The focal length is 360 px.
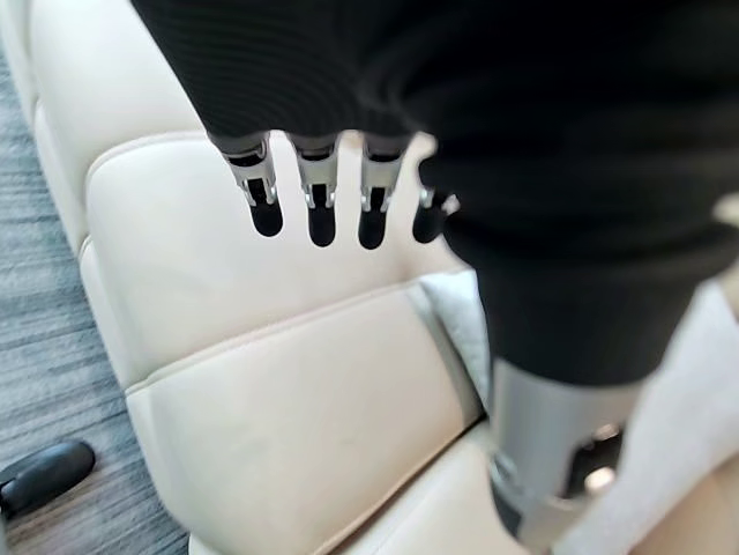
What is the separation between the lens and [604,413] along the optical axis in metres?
0.067

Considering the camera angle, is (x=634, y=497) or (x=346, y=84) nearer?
(x=346, y=84)

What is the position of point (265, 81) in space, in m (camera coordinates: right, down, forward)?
(-0.022, -0.043, 0.071)

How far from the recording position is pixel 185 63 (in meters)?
0.066

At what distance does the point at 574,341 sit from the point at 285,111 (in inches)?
2.91

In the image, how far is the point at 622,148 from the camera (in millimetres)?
48

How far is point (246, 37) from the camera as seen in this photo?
0.060 meters

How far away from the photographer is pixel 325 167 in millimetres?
147

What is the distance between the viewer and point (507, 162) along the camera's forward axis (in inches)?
2.12

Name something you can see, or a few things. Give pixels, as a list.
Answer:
- grey cushion (680, 405)

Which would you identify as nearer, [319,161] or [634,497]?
[319,161]

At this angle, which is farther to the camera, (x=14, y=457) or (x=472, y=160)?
(x=14, y=457)

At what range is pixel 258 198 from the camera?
0.152 metres

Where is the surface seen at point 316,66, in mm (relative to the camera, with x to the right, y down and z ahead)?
(-11, -42, 65)

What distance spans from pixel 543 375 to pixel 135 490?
70.0 centimetres

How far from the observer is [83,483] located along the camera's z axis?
1.730 ft

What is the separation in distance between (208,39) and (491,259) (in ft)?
0.199
